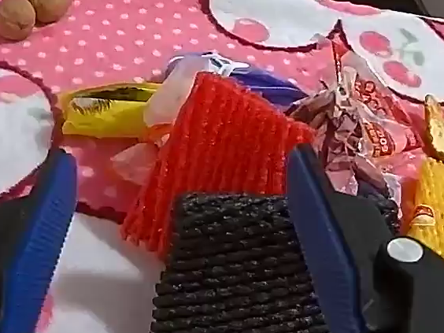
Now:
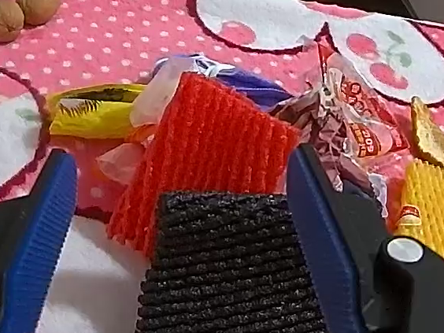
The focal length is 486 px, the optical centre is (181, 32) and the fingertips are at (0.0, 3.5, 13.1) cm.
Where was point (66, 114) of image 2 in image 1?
[79, 113]
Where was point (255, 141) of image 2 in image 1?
[271, 142]
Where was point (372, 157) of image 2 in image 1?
[387, 157]
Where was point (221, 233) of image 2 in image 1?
[238, 235]
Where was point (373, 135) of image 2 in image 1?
[387, 134]
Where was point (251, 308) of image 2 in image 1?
[267, 311]
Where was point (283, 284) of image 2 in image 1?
[298, 286]
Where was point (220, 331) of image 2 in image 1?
out of view
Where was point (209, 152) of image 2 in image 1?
[224, 153]
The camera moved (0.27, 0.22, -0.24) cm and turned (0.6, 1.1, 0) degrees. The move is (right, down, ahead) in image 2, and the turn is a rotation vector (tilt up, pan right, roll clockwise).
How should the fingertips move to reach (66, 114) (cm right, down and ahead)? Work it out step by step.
In image 1: (79, 113)
Lens distortion: small
Corrected for the turn = (79, 113) rotated by (-0.6, -1.1, 0) degrees = (69, 119)
Parallax in y = 119 - 114 = 5 px, too small to triangulate
Estimated depth: about 26.9 cm
Right of the camera: about -6.5 cm
Down from the camera: about 4.7 cm
From the fingertips = (right, down, depth) - fingertips = (-6.5, 4.7, 26.9) - (0.0, 3.5, 13.1) = (-6.5, 1.2, 13.8) cm
Between the fingers? no
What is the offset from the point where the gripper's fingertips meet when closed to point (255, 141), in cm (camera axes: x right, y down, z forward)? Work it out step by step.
In image 1: (271, 142)
Lens distortion: small
Corrected for the turn = (271, 142) rotated by (-0.6, -1.1, 0) degrees = (262, 147)
Parallax in x = 262 - 255 = 7 px, too small to triangulate
Estimated depth: about 20.4 cm
Right of the camera: about 3.2 cm
Down from the camera: about 4.7 cm
From the fingertips = (right, down, depth) - fingertips = (3.2, 4.7, 20.4) - (0.0, 3.5, 13.1) = (3.2, 1.2, 7.3) cm
Between the fingers? no
